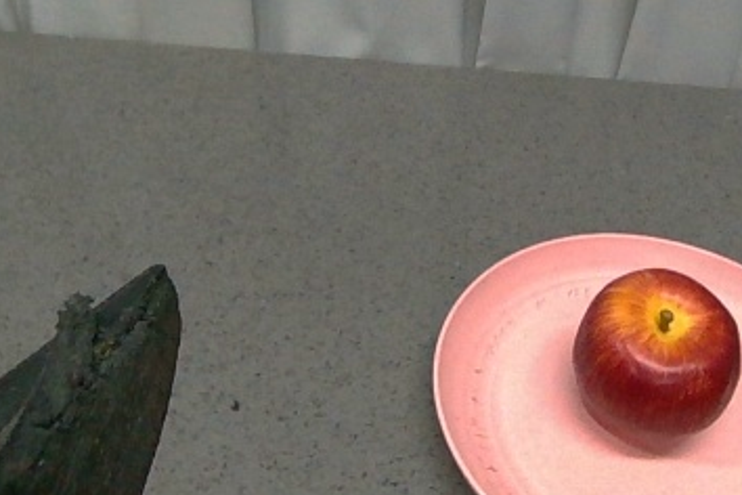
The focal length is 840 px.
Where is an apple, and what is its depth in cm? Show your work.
Pixel: (657, 340)
Edge pixels: (614, 433), (699, 283)
Apparent span = sqrt((699 - 614)**2 + (433 - 283)**2) = 172 px
Physical span ~ 8.2 cm
Distance from the camera = focal length * physical span / apparent span = 840 * 8.2 / 172 = 40.0 cm
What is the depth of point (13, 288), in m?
0.492
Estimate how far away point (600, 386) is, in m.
0.389
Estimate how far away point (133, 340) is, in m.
0.085
